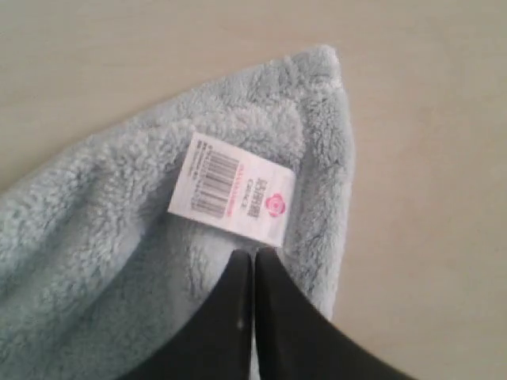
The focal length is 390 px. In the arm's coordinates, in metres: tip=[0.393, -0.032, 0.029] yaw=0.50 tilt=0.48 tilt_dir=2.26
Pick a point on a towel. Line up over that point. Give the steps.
Towel: at (279, 108)
Going straight down, the gripper lands at: (257, 264)
Gap right in the image: about 0.008 m
Gap up in the image: about 0.061 m
Image right, in the arm's axes = (cos(yaw), sin(yaw)) = (cos(0.50), sin(0.50)) = (0.878, 0.479)
Image up, in the arm's axes = (-sin(yaw), cos(yaw)) = (-0.479, 0.878)
Move = gap right * image right + gap up * image up = 0.008 * (0.878, 0.479) + 0.061 * (-0.479, 0.878) = (-0.022, 0.057) m
Target = tip + move = (0.393, -0.032) + (-0.022, 0.057) = (0.371, 0.025) m
Distance to move = sqrt((-0.022)^2 + 0.057^2) = 0.061 m
Already lined up (within 0.02 m)? 0.061 >= 0.02, so no
